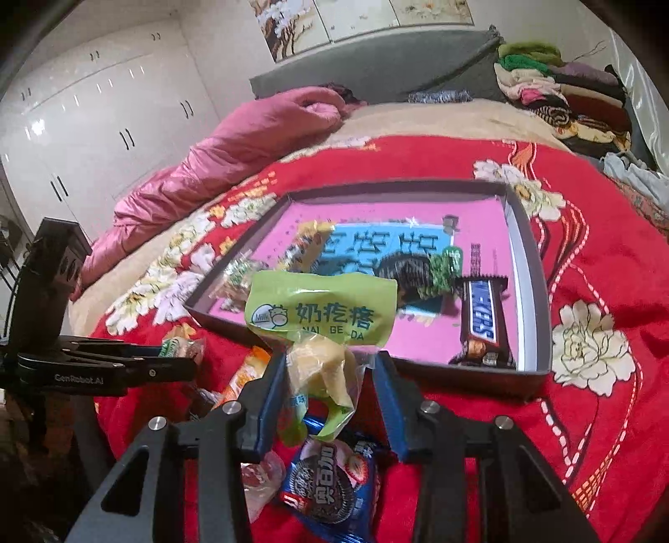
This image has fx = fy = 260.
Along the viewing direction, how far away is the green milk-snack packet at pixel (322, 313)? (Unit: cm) 11.5 cm
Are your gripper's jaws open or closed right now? They are partly open, with a gap between the two fingers.
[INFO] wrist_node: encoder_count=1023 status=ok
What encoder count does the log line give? 1023
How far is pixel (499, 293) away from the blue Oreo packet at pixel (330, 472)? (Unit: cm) 15.1 cm
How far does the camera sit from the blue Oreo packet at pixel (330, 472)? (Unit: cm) 11.0 cm
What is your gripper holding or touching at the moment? It appears to be holding a green-topped snack packet with a clear lower part between its fingers.
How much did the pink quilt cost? I can't tell from a photo.
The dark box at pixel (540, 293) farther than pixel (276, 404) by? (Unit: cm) 4.3 cm
